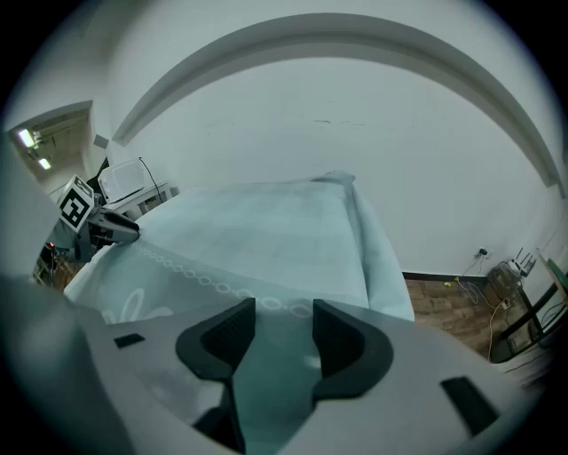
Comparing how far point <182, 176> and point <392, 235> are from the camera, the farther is point <182, 176>.
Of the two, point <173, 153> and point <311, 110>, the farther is point <173, 153>.
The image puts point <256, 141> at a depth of 64.2 centimetres.
